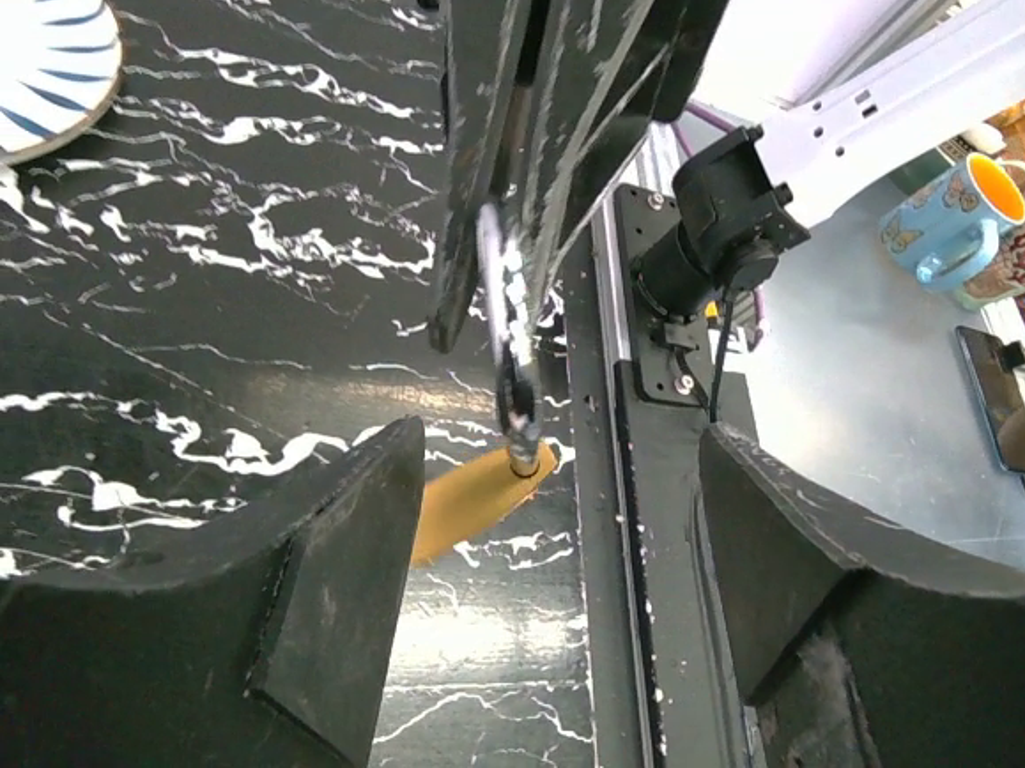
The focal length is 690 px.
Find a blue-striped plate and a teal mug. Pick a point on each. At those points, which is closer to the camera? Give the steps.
Blue-striped plate: pixel (61, 55), depth ≈ 40.3 cm
Teal mug: pixel (942, 236), depth ≈ 69.8 cm
Comparison: 40.3 < 69.8
Answer: blue-striped plate
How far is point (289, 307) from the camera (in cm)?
41.2
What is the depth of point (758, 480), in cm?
10.8
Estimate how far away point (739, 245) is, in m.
0.45
